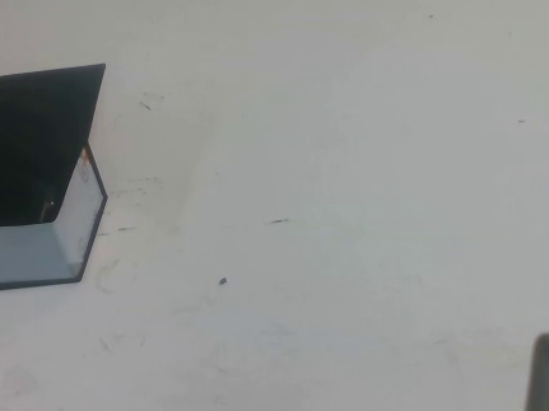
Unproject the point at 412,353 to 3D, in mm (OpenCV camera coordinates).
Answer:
(55, 59, 306)

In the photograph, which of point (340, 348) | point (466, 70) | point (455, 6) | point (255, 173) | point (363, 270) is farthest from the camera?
point (455, 6)

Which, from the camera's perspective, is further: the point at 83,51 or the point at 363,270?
the point at 83,51

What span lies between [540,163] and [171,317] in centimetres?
20.1

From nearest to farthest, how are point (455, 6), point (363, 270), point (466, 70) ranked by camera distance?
point (363, 270) < point (466, 70) < point (455, 6)

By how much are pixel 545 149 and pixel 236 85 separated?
204 millimetres

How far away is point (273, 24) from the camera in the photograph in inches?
22.71

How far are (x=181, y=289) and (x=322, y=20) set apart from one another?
284 millimetres

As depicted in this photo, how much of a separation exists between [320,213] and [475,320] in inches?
4.12

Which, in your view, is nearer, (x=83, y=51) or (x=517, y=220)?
(x=517, y=220)

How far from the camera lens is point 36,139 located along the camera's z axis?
1.333 feet

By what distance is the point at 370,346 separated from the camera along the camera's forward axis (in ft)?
1.026

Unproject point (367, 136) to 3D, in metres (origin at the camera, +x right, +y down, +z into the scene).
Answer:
(0.053, -0.039, 0.439)

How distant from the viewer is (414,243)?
360 mm

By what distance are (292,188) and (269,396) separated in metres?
0.138

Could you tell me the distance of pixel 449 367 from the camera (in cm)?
29.8

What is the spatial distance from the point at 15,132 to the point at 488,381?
26.9cm

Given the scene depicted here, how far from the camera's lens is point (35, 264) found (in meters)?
0.369

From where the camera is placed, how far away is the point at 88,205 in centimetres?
40.2

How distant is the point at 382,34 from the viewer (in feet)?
1.762

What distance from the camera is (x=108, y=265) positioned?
1.253ft

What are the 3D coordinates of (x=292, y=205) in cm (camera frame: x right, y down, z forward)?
(0.9, 0.0, 39.9)

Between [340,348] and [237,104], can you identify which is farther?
[237,104]
